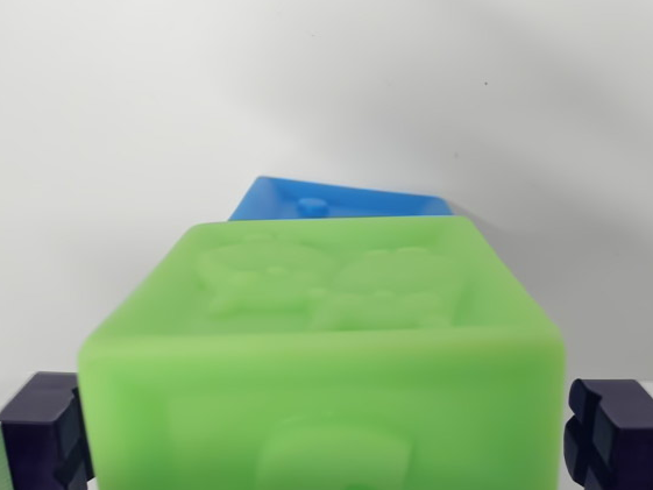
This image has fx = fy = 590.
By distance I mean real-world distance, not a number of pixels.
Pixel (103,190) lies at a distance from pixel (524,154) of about 116 millimeters.
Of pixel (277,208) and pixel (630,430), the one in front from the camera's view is pixel (630,430).
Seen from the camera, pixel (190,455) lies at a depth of 70 millimeters.
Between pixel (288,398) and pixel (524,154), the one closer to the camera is pixel (288,398).
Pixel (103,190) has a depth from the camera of 167 millimeters.
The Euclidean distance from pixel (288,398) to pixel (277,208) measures 74 millimeters.
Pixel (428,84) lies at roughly 155 millimeters from the camera.
